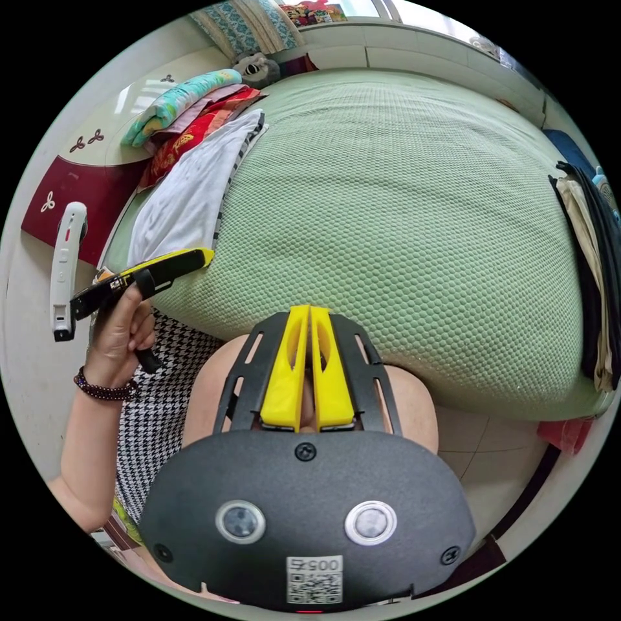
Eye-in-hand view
the depth at pixel (297, 275)?
A) 19 centimetres
B) 13 centimetres
C) 8 centimetres
-> A) 19 centimetres
the depth at pixel (455, 266)?
A) 24 centimetres
B) 13 centimetres
C) 8 centimetres
D) 4 centimetres
-> B) 13 centimetres
the depth at pixel (460, 334)?
A) 7 centimetres
B) 13 centimetres
-> B) 13 centimetres
